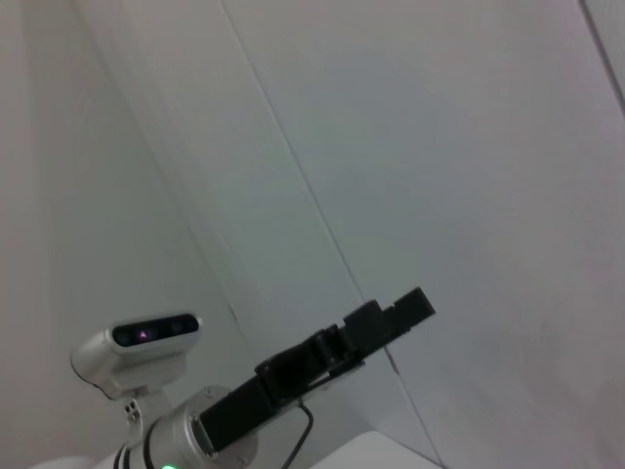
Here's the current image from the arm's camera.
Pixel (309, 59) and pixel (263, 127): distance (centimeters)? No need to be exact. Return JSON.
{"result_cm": 15}

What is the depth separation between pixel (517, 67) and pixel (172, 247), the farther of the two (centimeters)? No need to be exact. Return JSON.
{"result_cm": 73}

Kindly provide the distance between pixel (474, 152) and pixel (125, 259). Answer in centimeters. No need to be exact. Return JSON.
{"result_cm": 78}

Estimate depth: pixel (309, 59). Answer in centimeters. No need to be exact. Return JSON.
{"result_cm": 49}

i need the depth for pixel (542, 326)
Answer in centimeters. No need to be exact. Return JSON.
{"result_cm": 38}

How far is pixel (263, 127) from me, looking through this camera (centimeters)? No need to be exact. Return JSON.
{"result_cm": 62}

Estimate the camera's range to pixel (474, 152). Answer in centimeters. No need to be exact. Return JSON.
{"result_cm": 37}

